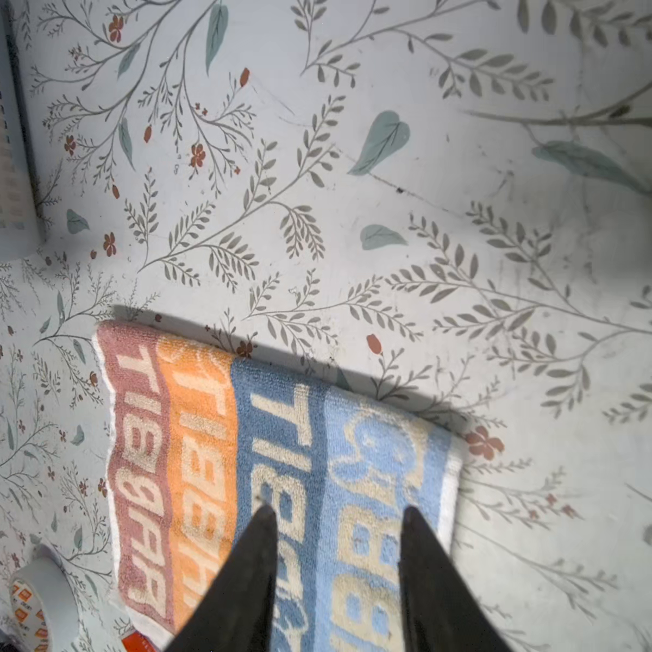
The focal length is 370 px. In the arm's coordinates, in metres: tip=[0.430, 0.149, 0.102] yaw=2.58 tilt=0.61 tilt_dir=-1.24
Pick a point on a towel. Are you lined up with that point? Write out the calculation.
Towel: pixel (235, 433)
Going straight down, the gripper lands at: (425, 414)
Offset right in the image: about -0.115 m
Offset up in the image: about -0.028 m
Image right, in the arm's axes = (cos(yaw), sin(yaw)) = (cos(2.58), sin(2.58)) = (-0.846, 0.533)
Image up, in the arm's axes = (-sin(yaw), cos(yaw)) = (-0.533, -0.846)
Move = offset right * image right + offset up * image up = -0.115 * (-0.846, 0.533) + (-0.028) * (-0.533, -0.846) = (0.112, -0.038) m
Goal = tip + move = (0.430, 0.149) + (0.112, -0.038) = (0.542, 0.111) m
Length of the move = sqrt(0.112^2 + (-0.038)^2) = 0.118 m
Lined up (within 0.02 m)? 0.118 >= 0.02, so no
